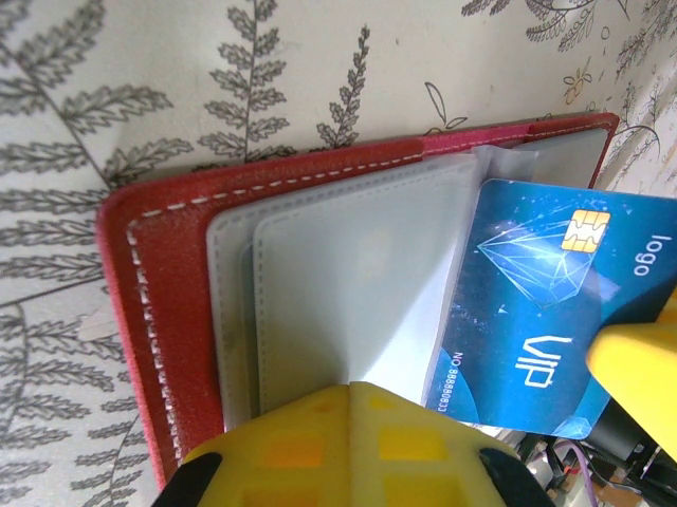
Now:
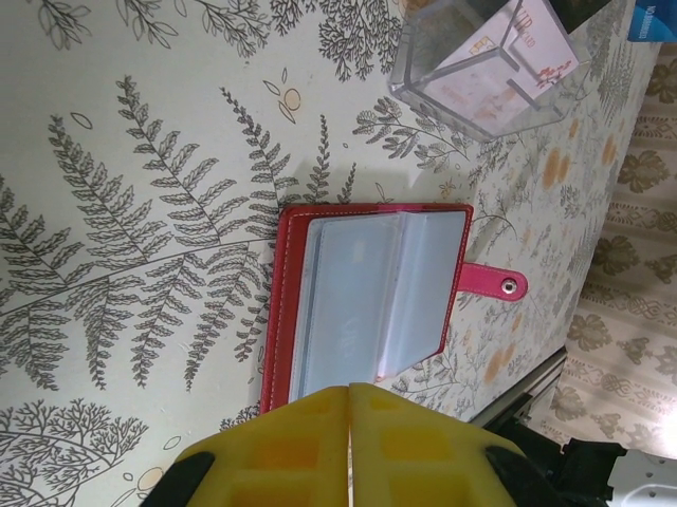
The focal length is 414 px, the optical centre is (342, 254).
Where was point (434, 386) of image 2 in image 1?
hidden
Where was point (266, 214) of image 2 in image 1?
[62, 217]
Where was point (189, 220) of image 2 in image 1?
out of view
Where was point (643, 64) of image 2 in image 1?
out of view
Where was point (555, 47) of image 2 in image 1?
out of view
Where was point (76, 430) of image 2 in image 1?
out of view
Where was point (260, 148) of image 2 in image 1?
out of view
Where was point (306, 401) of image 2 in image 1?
on the gripper
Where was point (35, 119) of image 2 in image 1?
out of view
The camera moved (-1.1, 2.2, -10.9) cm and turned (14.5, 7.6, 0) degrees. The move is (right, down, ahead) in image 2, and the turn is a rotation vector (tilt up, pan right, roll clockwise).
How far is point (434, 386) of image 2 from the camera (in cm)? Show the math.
Match in image 1: hidden, so can't triangulate
Depth by eye ≈ 31.7 cm
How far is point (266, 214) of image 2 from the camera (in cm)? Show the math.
Match in image 1: (62, 217)
Lens distortion: small
With the camera's turn undone = (62, 217) rotated by (-14.5, -7.6, 0) degrees = (-30, 324)
Shift in x = -30 - 266 = -296 px
Pixels from centre = -30 - 342 = -372 px
Depth = (focal length · move right - pixels from centre · move ahead) / shift = (414 · (-1.1) - (-372) · (-10.9)) / (-296) = (-455.4 - 4054.8) / (-296) = -4510.2 / (-296) = 15.2 cm
